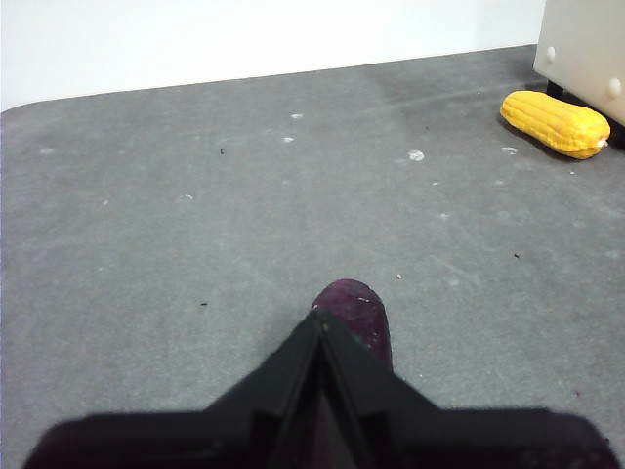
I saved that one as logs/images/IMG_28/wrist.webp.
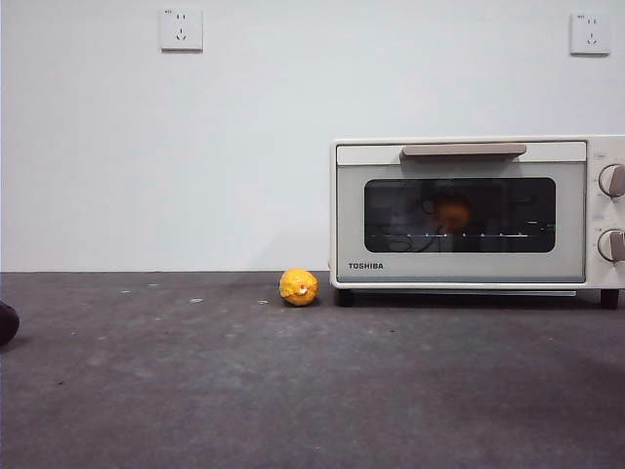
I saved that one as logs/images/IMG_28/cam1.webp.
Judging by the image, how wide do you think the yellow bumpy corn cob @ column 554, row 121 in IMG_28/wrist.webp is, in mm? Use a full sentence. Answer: A gripper closing on the yellow bumpy corn cob @ column 554, row 121 in IMG_28/wrist.webp needs an opening of about 48 millimeters.
